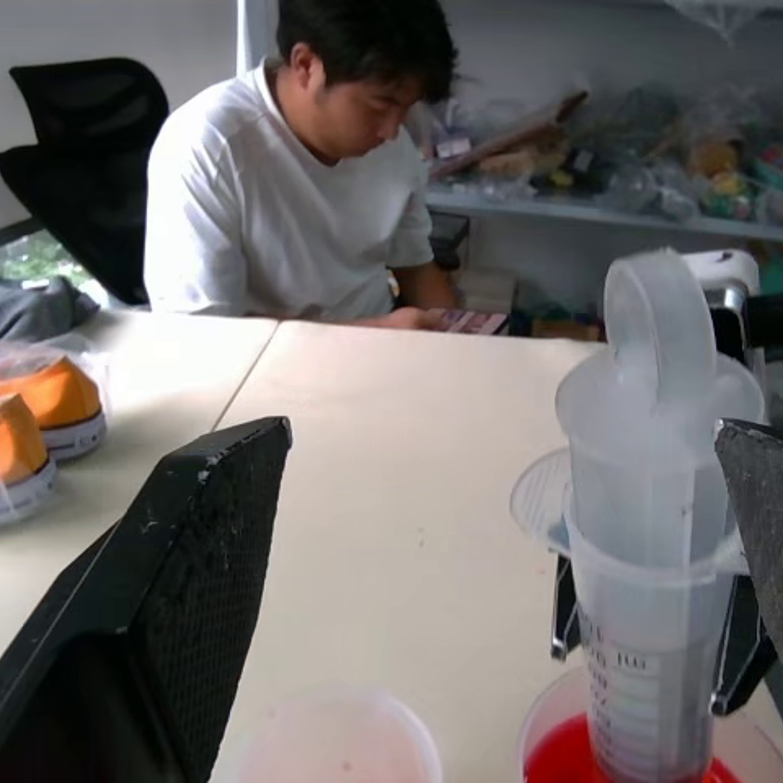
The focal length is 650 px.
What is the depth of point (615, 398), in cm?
13.4
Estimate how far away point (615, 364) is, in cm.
14.0
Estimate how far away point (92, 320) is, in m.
0.71
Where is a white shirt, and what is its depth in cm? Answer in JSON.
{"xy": [286, 181], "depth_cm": 89.7}
